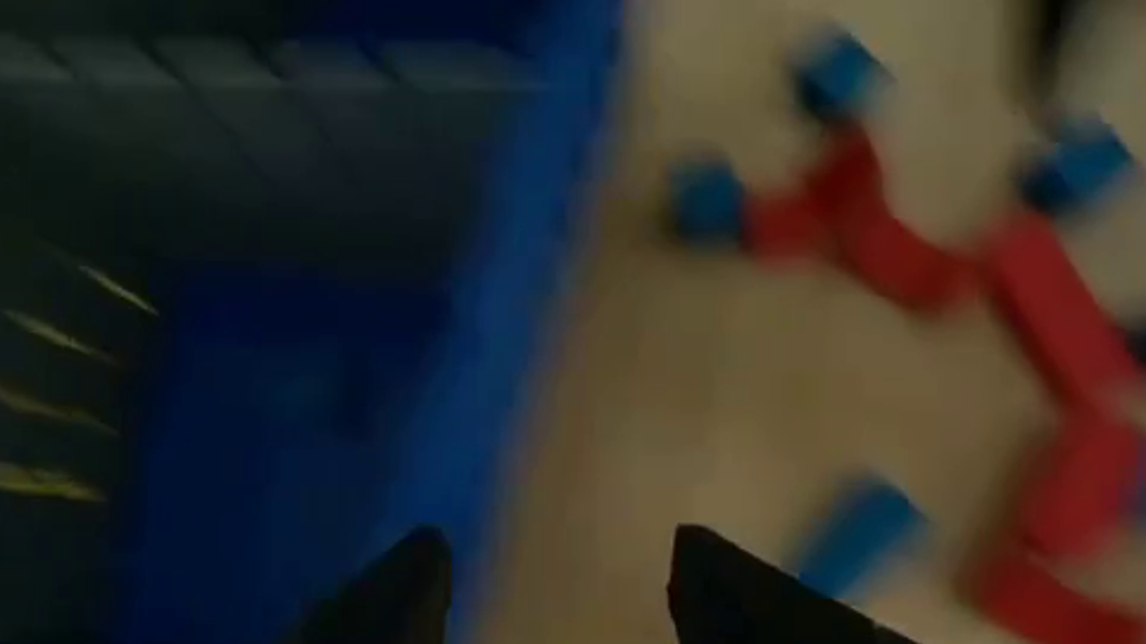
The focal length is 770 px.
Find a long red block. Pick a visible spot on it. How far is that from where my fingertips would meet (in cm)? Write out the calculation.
Where the fingertips would meet: at (566, 559), depth ≈ 11.0 cm
Long red block: at (1085, 490), depth ≈ 30.2 cm
Forward = object depth − fingertip depth = 30.2 − 11.0 = 19.2 cm
Right of the fingertips ≈ 22.4 cm
Down from the fingertips ≈ 0.7 cm
Distance = √(forward² + right² + down²) = √(19.2² + 22.4² + 0.7²) = 29.5 cm
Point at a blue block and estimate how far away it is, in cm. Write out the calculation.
Location: (873, 526)
Edge pixels: (830, 514), (880, 565)
Size in pixels = √((880 − 830)² + (565 − 514)²) = 71 px
Real size ≈ 2.9 cm
Distance from the camera = focal length × real size ÷ size in pixels = 770 × 2.9 ÷ 71 = 31.5 cm
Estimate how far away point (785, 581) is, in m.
0.09
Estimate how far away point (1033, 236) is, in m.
0.34
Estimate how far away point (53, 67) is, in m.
0.23
